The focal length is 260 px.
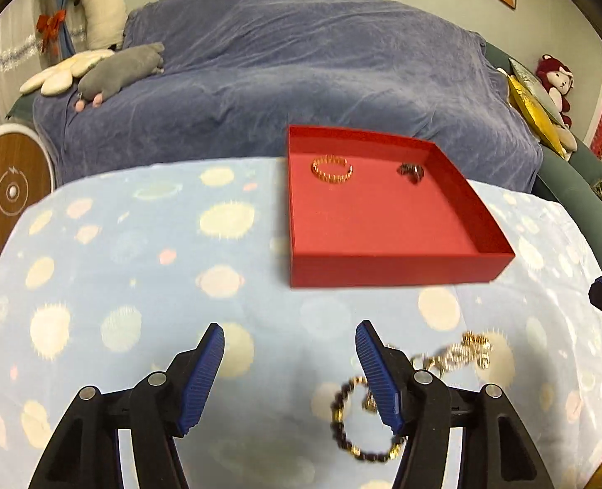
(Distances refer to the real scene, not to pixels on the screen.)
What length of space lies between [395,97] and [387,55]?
0.418m

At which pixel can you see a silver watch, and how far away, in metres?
(410,172), 0.366 metres

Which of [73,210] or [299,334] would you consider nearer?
[299,334]

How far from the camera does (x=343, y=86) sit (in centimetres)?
71.2

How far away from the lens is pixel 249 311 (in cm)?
20.5

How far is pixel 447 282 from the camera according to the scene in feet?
0.763

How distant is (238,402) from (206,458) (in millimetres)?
50

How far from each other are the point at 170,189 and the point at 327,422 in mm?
322

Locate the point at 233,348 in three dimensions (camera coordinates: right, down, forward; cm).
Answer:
(-5.2, 8.0, 18.2)

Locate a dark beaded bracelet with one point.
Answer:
(356, 425)

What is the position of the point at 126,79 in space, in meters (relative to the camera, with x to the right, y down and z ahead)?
(-0.683, -0.689, 0.696)

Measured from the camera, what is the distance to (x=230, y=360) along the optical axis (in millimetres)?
176

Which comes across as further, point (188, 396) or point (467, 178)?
point (467, 178)

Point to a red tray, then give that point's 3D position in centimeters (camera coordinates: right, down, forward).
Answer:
[397,263], at (8.0, 1.5, 20.1)

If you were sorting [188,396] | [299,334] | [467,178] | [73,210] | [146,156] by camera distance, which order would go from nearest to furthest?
[188,396]
[299,334]
[73,210]
[146,156]
[467,178]

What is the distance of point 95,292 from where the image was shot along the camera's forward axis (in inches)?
7.74

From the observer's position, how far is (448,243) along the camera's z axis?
0.277 metres

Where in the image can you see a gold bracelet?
[331,170]

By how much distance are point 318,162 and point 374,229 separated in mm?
142

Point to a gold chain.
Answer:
(461, 352)

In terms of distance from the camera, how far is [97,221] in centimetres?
26.0

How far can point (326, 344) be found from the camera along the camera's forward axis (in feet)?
0.627
